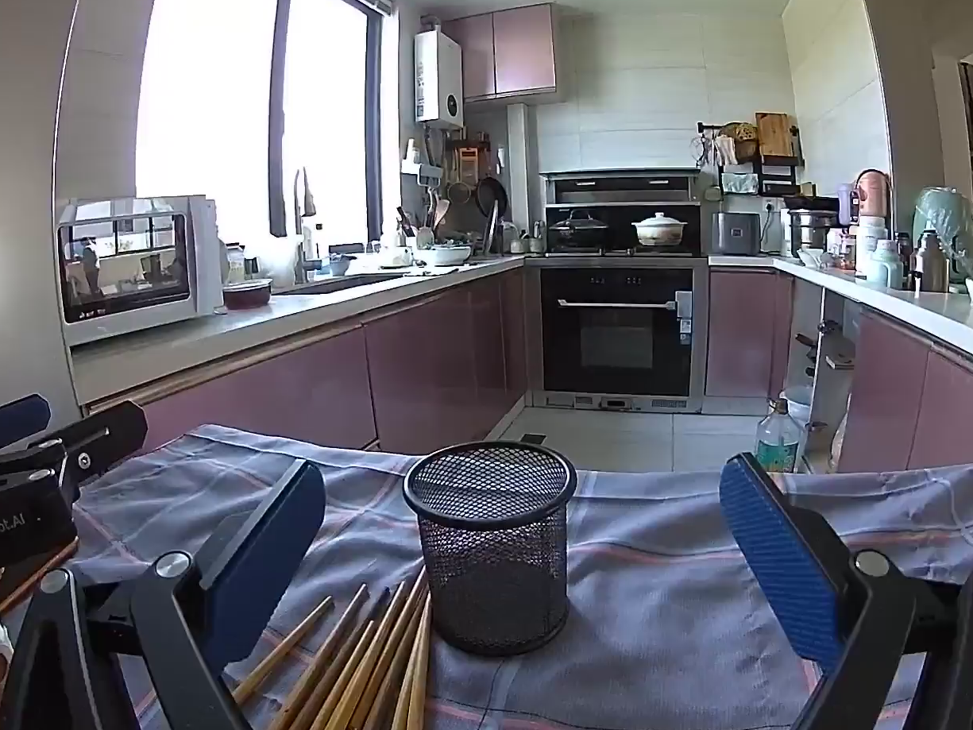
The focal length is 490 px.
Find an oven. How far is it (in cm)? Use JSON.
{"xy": [620, 328], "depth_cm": 240.5}
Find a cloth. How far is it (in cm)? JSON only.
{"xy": [669, 687], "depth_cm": 19.0}
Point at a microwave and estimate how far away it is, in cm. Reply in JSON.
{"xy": [140, 264], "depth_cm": 69.9}
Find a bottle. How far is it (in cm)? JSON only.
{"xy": [779, 436], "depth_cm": 156.4}
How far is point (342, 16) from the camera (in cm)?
195.9
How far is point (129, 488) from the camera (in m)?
0.35
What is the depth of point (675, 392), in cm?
238.3
